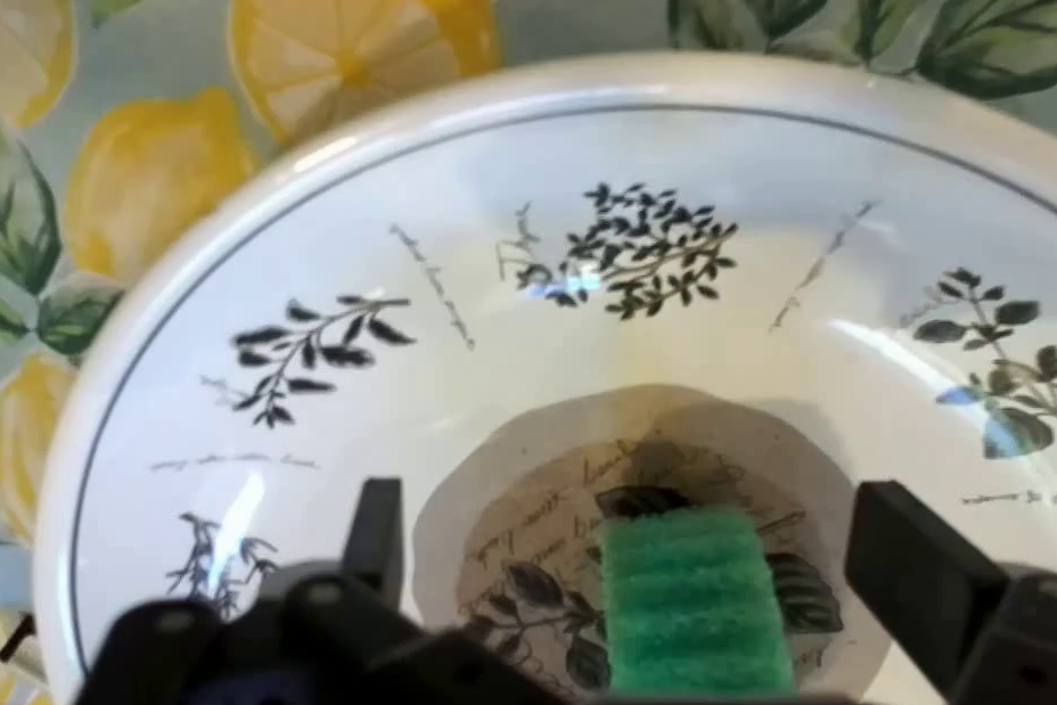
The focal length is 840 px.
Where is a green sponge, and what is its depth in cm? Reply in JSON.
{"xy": [696, 633], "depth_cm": 20.9}
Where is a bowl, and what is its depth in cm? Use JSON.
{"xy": [646, 280], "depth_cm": 22.5}
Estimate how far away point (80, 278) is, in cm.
27.4
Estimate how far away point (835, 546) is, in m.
0.252
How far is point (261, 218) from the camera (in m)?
0.185
